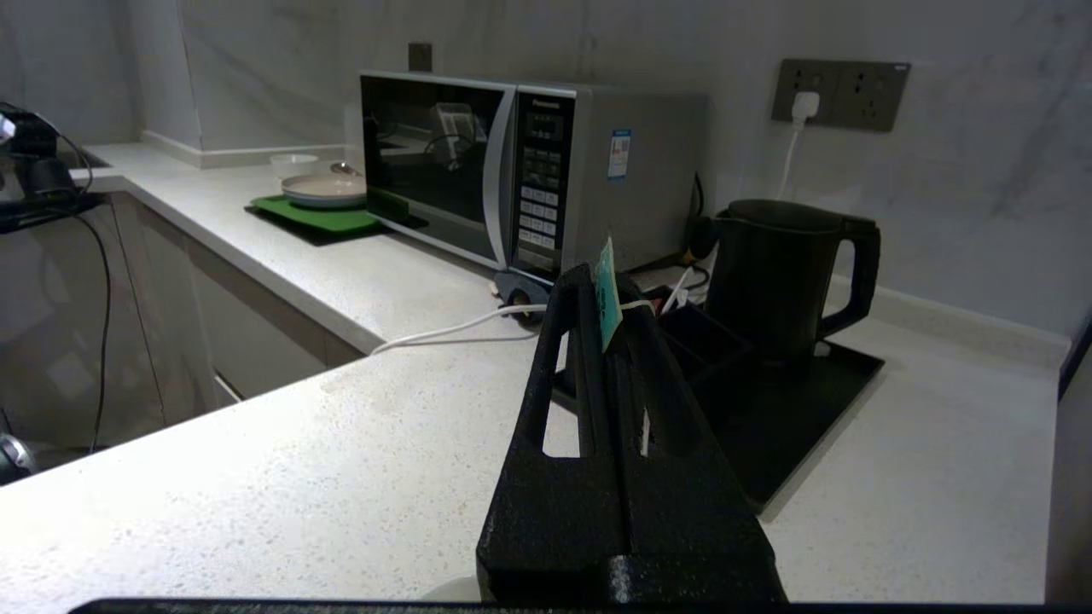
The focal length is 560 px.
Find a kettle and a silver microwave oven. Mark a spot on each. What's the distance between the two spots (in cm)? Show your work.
Kettle: at (782, 237), depth ≈ 55.0 cm
Silver microwave oven: at (517, 169), depth ≈ 72.8 cm
Offset in the image plane ≈ 29.5 cm
Depth offset = 72.8 − 55.0 = 17.8 cm
Distance = √(offset in the image plane² + depth offset²) = √(29.5² + 17.8²) = 34.5 cm
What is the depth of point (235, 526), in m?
0.391
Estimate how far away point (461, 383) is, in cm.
57.9
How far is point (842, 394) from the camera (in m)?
0.603
